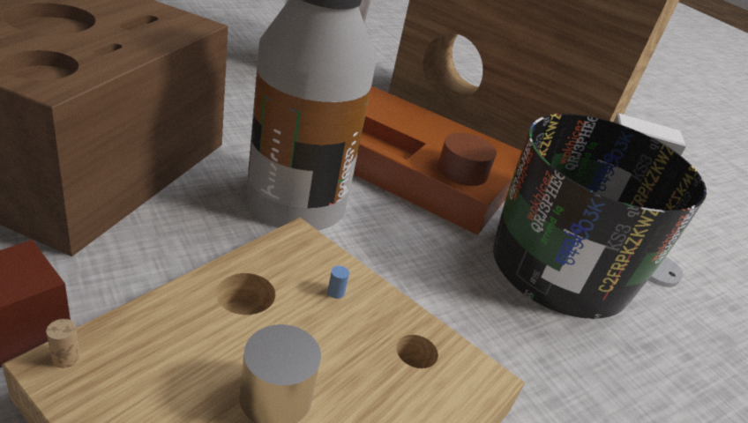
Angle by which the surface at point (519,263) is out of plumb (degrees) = 5°
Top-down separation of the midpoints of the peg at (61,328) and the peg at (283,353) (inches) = 3 inches
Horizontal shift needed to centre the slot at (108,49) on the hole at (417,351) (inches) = 7 inches
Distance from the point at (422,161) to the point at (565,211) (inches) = 4 inches
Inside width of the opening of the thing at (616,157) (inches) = 3 inches
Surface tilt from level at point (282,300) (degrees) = 0°
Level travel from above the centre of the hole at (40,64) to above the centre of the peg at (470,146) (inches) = 8 inches
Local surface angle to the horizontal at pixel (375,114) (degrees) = 0°
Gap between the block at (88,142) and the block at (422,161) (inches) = 2 inches
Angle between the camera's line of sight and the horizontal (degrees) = 36°
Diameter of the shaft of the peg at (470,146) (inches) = 1 inch
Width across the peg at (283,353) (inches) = 1 inch
